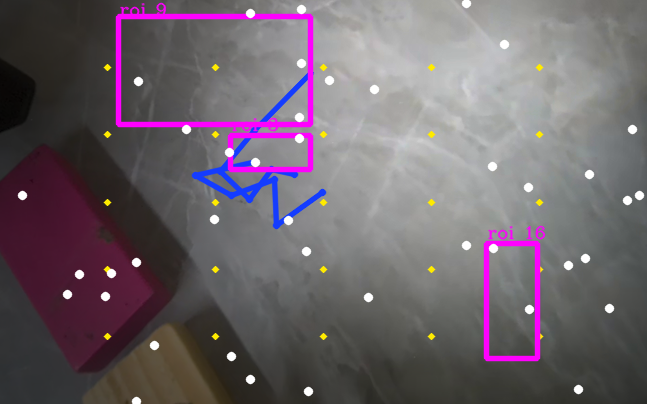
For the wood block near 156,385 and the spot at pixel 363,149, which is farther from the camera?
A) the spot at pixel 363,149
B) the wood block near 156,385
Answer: A
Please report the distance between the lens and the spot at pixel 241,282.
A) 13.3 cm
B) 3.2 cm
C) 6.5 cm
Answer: A
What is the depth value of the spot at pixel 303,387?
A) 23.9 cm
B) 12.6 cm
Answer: B
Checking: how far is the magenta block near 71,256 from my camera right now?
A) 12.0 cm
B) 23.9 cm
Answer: A
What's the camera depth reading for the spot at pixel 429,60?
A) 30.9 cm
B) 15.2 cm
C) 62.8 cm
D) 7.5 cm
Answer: B
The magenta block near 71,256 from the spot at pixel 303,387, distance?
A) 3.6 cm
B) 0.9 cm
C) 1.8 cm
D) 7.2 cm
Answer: D
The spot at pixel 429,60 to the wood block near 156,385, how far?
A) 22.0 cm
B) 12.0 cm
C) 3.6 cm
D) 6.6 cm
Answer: B
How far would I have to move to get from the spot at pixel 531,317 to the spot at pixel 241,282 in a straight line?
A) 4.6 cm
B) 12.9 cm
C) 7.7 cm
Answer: C
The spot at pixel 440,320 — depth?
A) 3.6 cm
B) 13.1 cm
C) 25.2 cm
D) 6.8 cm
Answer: B
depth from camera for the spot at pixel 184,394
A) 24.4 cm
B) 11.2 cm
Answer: B
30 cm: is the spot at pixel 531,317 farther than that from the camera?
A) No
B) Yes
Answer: A
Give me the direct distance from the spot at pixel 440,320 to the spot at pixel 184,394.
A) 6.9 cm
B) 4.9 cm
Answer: A
